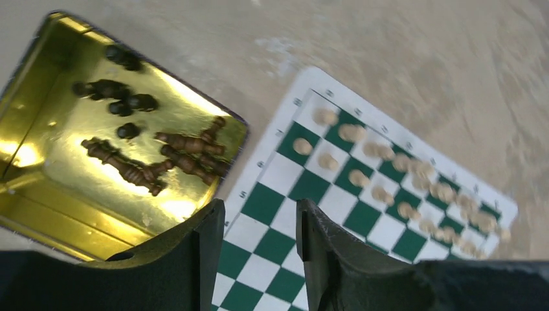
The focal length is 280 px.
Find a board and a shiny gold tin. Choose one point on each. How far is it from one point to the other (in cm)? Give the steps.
Board: at (259, 282), depth ≈ 31.3 cm
Shiny gold tin: at (71, 205), depth ≈ 26.6 cm
Gap in the image plane ≈ 20.2 cm
Depth gap = 31.3 - 26.6 = 4.7 cm
Distance = √(gap in the image plane² + depth gap²) = √(20.2² + 4.7²) = 20.7 cm
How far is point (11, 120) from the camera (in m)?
0.219
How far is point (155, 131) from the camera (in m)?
0.267
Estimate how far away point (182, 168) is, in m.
0.263
